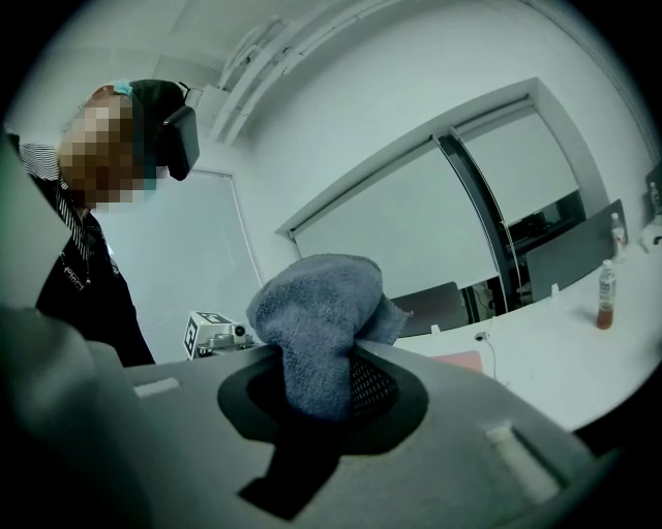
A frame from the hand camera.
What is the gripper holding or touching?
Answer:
A blue-grey cloth
how far past the spot at pixel 212,287 is the spot at pixel 323,234, depth-wise
Measure in mm. Number only.
Answer:
305
Depth of the cloth at 316,310 from the viewer, in mm? Number only.
Answer:
86
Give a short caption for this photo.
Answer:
Wrist-camera view in a white room
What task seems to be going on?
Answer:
Someone wearing a headset seems to be using a gripper to handle a piece of fabric.
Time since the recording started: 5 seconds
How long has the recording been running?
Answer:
The recording has been running for 5 seconds.
Less than 1300 mm from the camera: is that where the spot at pixel 468,191 is? True or false?
Answer:
True
